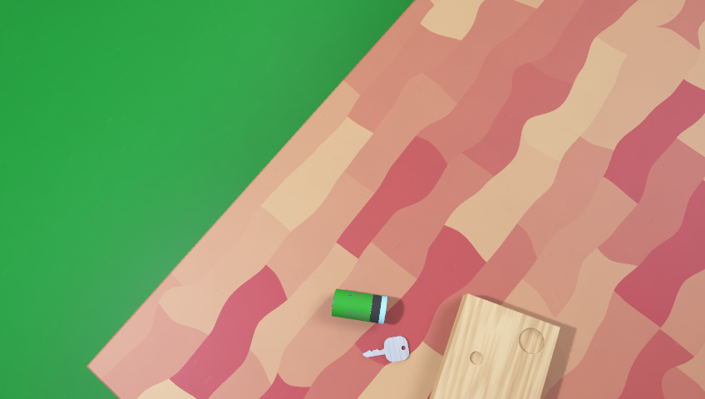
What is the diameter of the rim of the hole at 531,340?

2.3 centimeters.

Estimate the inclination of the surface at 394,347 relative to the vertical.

90°.

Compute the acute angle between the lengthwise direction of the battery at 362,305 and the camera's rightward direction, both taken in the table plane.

9°.

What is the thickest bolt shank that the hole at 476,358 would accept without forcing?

1.2 centimeters.

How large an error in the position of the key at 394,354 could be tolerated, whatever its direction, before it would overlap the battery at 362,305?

1.5 centimeters.

